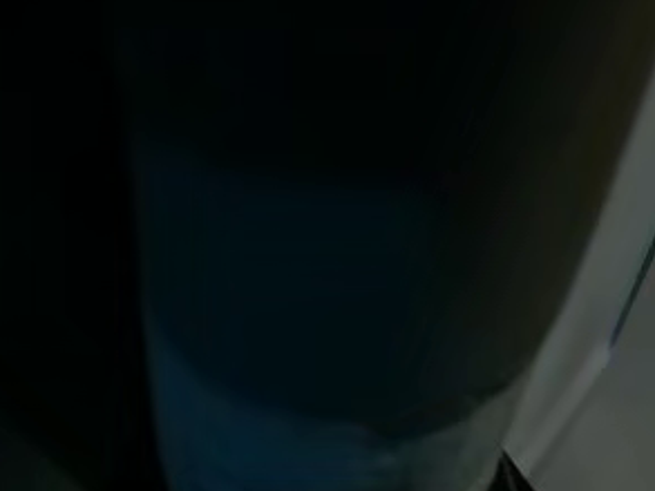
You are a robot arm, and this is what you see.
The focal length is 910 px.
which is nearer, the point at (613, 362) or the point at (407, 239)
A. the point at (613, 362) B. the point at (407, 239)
B
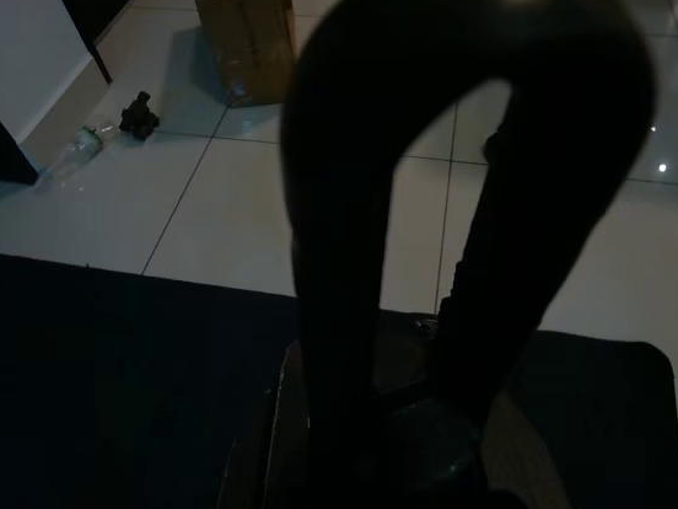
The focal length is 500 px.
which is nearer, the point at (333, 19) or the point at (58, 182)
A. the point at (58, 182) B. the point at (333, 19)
B
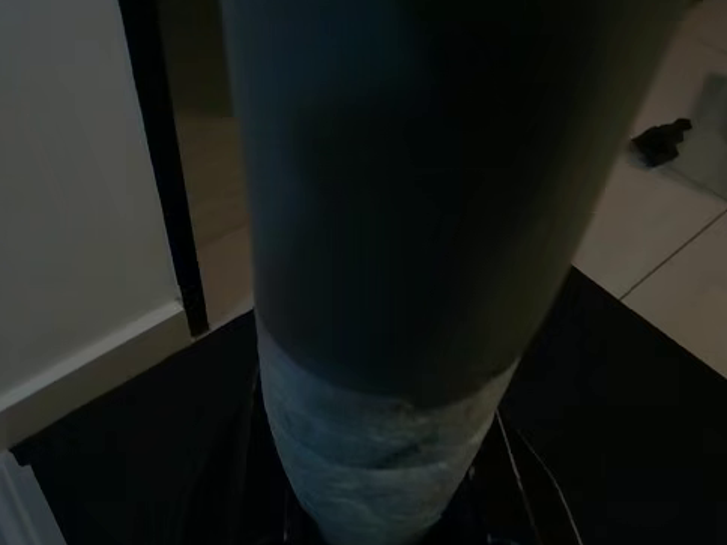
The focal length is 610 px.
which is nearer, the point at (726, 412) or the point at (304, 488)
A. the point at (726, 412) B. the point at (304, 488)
B
